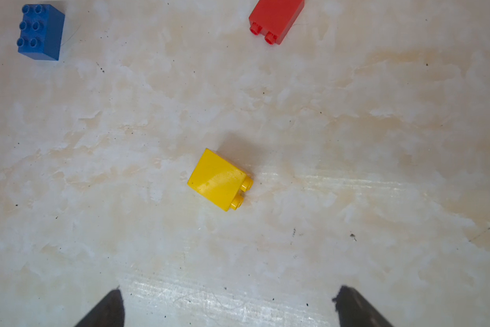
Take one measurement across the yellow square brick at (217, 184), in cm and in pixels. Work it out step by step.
Real size ≈ 3.2 cm
Opposite edges: (208, 199), (231, 163)
Size in pixels = sqrt((231 - 208)^2 + (199 - 163)^2) = 43 px
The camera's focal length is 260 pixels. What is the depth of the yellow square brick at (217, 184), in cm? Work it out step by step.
Depth = focal length * real size / size in pixels = 260 * 3.2 / 43 = 19.3 cm
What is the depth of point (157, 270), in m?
0.244
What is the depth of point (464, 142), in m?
0.200
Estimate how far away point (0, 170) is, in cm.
29.0
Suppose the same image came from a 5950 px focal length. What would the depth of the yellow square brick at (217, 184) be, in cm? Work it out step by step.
Depth = focal length * real size / size in pixels = 5950 * 3.2 / 43 = 442.8 cm
